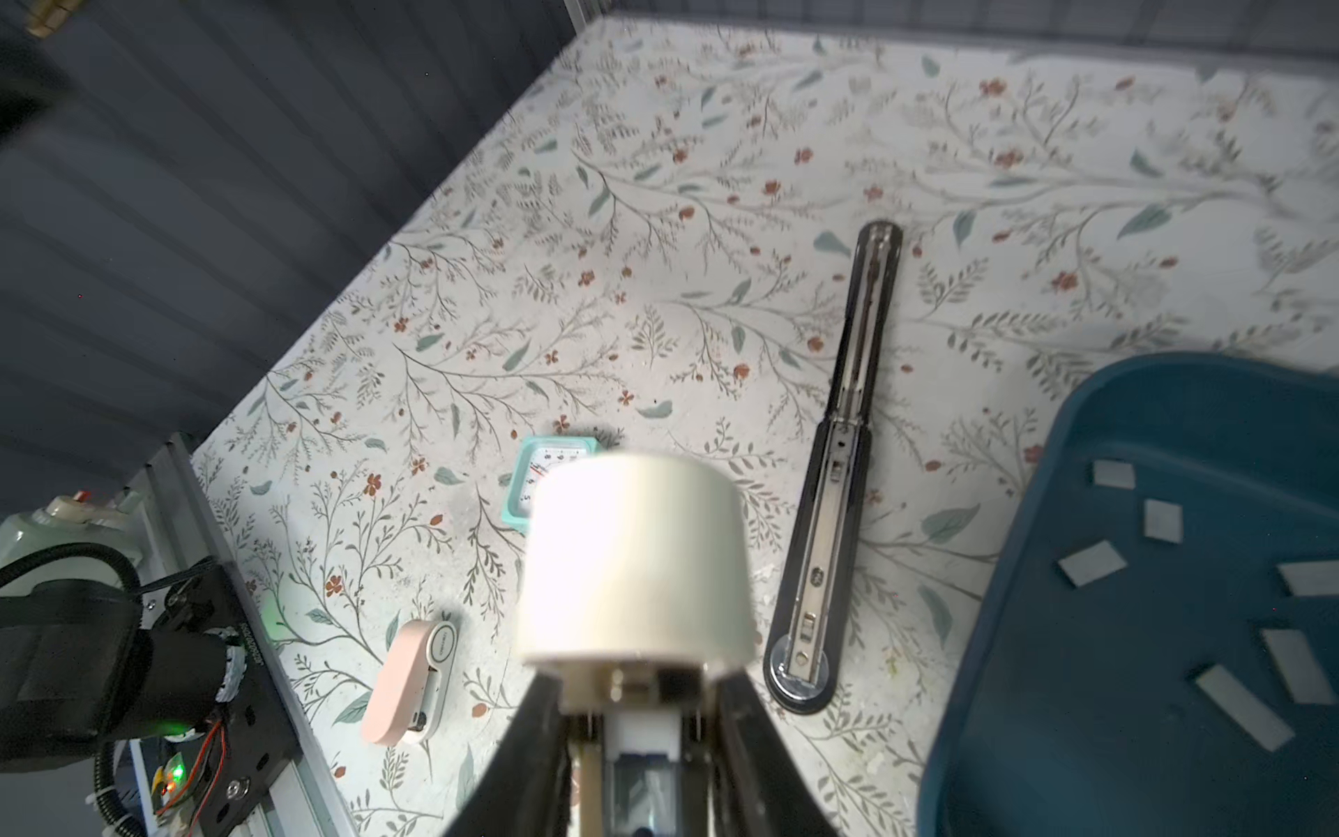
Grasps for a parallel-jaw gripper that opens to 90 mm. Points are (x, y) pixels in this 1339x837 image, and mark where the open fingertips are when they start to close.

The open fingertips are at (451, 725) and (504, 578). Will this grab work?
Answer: No

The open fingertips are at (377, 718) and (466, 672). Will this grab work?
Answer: Yes

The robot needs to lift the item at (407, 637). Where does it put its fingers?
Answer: [[397, 755], [464, 611]]

